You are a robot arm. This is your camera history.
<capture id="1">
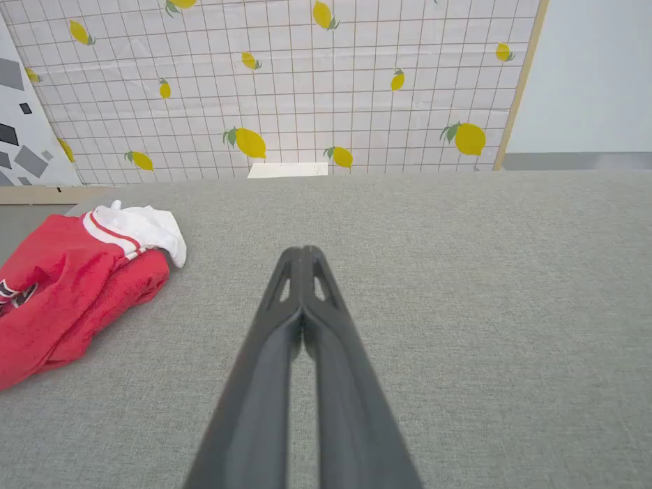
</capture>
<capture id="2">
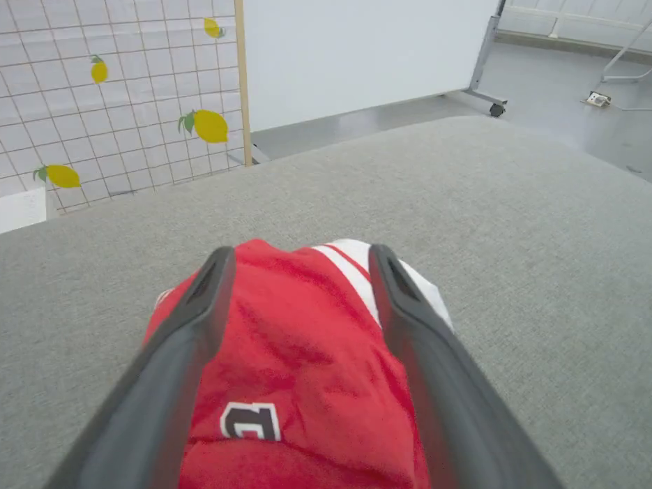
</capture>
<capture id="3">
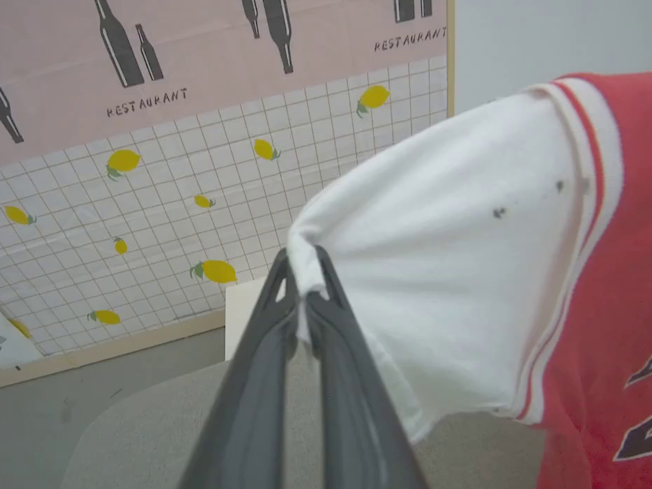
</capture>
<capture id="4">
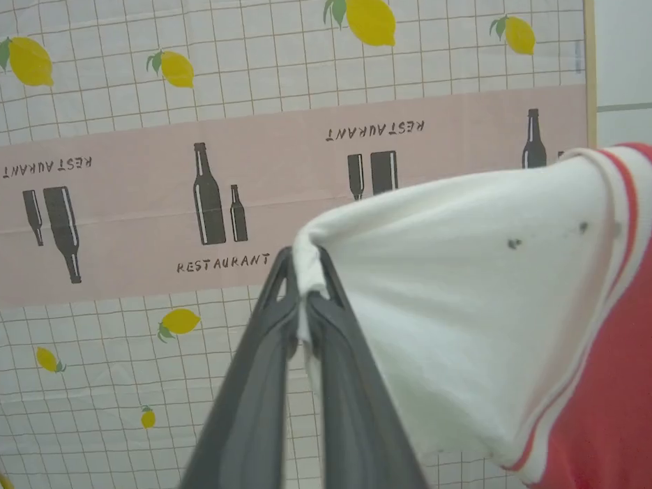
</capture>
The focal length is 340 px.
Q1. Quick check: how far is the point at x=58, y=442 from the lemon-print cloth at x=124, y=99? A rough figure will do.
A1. 716 mm

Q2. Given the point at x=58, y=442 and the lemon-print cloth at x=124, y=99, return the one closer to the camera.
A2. The lemon-print cloth at x=124, y=99

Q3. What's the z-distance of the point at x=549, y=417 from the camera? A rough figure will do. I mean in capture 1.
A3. 212 mm

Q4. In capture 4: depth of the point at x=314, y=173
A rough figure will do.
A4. 606 mm

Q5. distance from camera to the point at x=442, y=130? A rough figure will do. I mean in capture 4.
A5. 619 mm

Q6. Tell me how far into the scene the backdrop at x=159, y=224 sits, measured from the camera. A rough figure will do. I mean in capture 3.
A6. 815 mm

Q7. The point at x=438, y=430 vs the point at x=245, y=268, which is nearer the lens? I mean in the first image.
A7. The point at x=438, y=430

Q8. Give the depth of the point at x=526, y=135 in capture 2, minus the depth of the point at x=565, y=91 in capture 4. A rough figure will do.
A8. -124 mm

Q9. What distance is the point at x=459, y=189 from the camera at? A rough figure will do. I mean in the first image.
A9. 419 mm

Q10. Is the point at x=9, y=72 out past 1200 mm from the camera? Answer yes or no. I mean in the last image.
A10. No

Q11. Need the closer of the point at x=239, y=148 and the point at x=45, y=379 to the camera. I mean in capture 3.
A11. The point at x=239, y=148

